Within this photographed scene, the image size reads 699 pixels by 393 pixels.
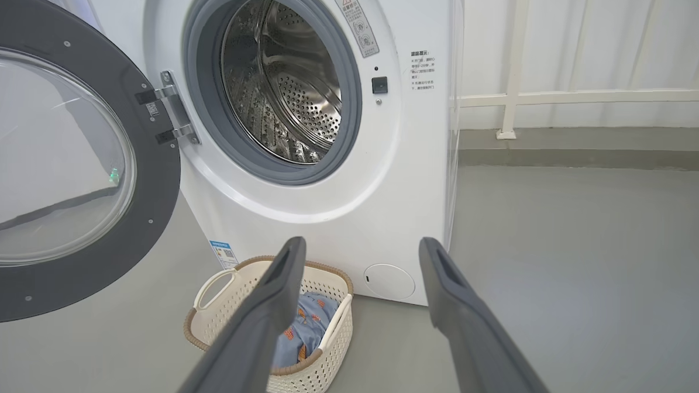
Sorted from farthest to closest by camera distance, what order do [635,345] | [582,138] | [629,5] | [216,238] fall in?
1. [582,138]
2. [629,5]
3. [216,238]
4. [635,345]

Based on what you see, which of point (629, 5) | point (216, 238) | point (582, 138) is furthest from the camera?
point (582, 138)

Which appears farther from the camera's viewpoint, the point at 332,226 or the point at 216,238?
the point at 216,238

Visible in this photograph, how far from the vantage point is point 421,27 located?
33.5 cm

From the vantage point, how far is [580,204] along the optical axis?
82.8cm

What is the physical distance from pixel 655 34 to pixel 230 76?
4.071ft

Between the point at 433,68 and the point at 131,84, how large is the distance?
47.4 centimetres

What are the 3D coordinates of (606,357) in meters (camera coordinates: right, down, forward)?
(0.431, 0.270, 0.462)

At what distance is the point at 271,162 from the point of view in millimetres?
576

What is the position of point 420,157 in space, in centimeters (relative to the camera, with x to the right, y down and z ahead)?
(10.1, -5.6, 41.7)

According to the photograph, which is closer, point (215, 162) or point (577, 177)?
point (215, 162)

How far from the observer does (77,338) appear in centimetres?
69.5

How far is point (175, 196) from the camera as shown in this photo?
0.56 meters

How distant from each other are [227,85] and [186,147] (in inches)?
5.93

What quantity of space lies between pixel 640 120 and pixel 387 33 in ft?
3.97

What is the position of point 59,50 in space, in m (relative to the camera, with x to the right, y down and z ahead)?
(-0.403, -0.203, 0.383)

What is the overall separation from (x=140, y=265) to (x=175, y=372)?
0.50 m

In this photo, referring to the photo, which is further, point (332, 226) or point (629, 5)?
point (629, 5)

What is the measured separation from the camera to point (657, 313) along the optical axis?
20.01 inches

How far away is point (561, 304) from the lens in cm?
56.4

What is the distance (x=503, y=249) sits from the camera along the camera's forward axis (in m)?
0.72

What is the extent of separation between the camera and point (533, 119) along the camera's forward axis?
112.4 centimetres

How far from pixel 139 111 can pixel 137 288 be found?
23.64 inches
